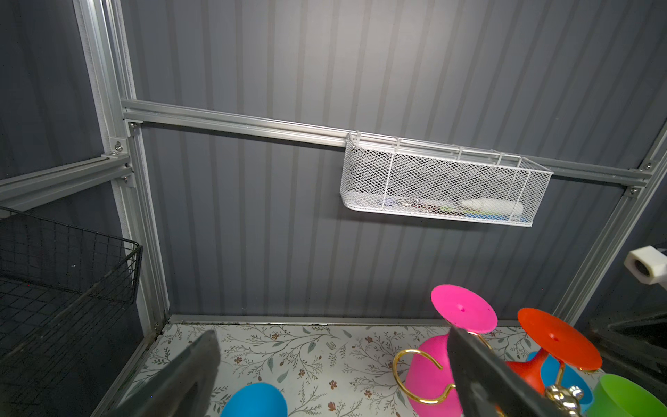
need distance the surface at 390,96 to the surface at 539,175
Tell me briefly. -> Estimated: 31.2 cm.
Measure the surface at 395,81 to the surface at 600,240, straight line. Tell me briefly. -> About 74.0 cm, straight-line.
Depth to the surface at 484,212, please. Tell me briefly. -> About 48.4 cm.
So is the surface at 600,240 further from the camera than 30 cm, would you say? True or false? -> true
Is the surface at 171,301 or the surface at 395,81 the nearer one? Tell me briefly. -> The nearer one is the surface at 395,81.
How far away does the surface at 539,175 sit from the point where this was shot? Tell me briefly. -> The camera is 43.4 cm from the surface at 539,175.
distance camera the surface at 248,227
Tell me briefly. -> I'd estimate 55.5 cm.
